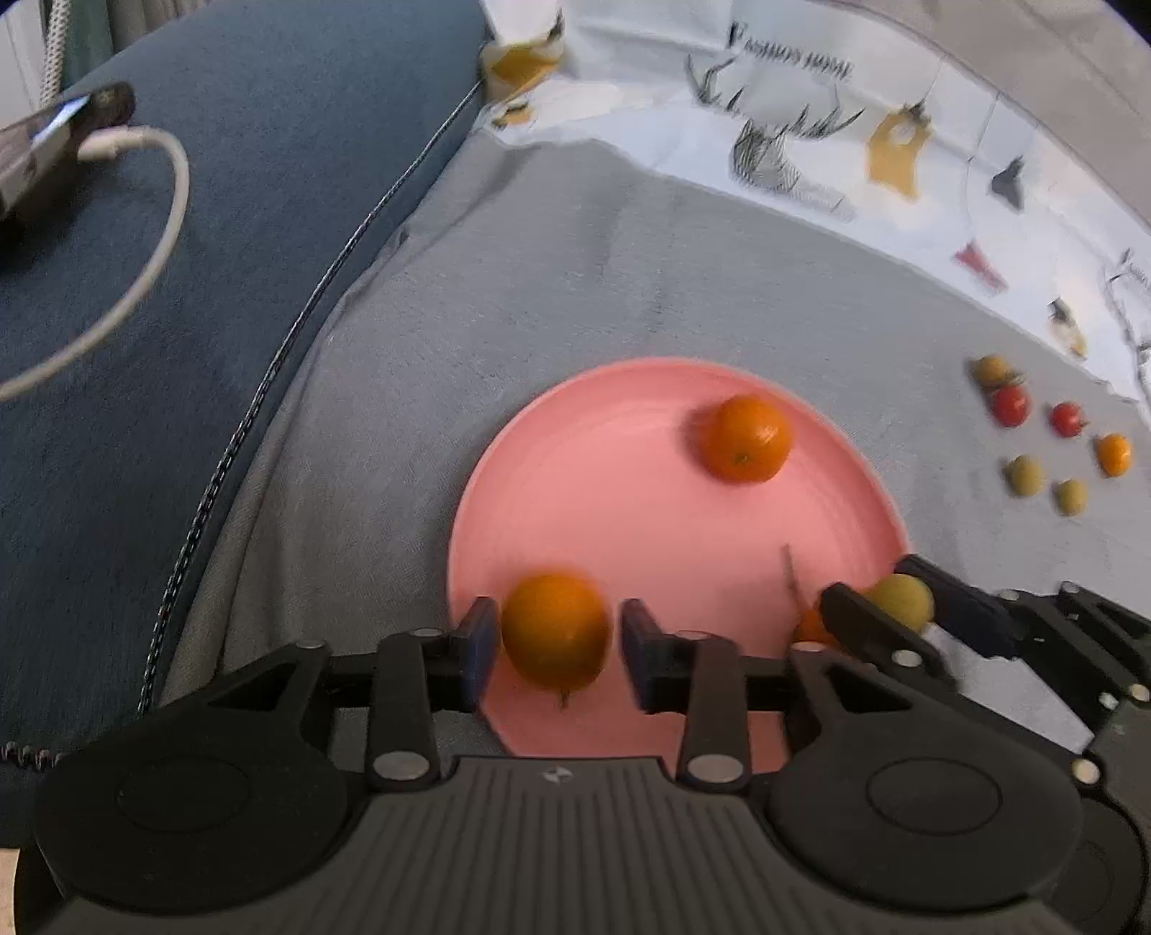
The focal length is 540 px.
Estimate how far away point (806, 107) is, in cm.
36.6
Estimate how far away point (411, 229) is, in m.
0.280
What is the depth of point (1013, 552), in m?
0.234
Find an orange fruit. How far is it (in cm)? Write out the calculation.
Location: (745, 443)
Opposite edges: (718, 477), (773, 404)
Span in the image = sqrt((773 - 718)**2 + (477 - 404)**2) = 91 px
True span ~ 3.9 cm
Depth = focal length * true span / span in the image = 540 * 3.9 / 91 = 23.1 cm
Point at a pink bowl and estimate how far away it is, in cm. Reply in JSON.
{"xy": [593, 482], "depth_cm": 21.8}
